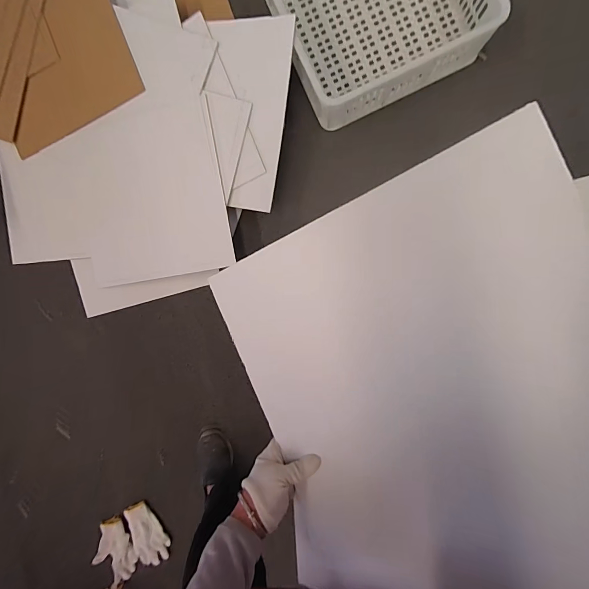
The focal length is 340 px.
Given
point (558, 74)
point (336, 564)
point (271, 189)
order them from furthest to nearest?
point (558, 74)
point (271, 189)
point (336, 564)

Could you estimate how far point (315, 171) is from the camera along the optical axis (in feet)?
2.859

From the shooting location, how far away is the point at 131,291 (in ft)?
2.978

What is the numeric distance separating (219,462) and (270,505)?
57.5cm

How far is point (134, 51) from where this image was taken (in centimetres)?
81.2

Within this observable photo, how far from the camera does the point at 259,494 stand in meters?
0.409

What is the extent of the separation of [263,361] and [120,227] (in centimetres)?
64.4

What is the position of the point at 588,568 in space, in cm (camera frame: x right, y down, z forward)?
(29.0, 27.0, 33.7)

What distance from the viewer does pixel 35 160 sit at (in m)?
0.876

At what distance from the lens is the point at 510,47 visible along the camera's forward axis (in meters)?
0.909

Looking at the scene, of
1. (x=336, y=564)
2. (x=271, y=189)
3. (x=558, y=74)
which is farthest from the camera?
(x=558, y=74)

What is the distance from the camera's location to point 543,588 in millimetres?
358

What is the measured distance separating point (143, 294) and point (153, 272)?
6.9cm

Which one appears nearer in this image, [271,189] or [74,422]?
[271,189]

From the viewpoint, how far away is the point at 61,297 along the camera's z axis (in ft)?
2.990

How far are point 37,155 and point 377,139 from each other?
2.859 feet

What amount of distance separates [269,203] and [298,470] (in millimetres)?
554

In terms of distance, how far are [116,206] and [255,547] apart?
0.824 metres

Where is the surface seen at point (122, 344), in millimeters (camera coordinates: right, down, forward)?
(-464, 136, 923)

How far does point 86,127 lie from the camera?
2.782 feet

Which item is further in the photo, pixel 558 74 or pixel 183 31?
pixel 558 74

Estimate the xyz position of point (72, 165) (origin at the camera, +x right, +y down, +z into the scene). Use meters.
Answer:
(-0.564, -0.328, 0.870)

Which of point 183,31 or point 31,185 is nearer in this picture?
point 183,31
